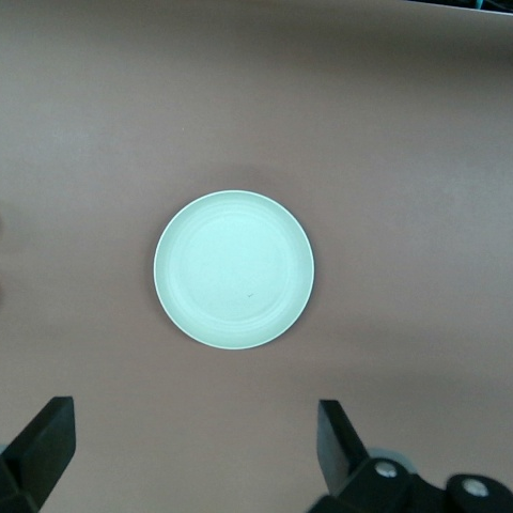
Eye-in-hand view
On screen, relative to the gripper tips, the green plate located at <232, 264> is higher.
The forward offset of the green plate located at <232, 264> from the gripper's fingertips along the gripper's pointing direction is 17.2 in.
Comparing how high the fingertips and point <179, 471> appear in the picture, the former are higher.
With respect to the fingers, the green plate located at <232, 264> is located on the right.
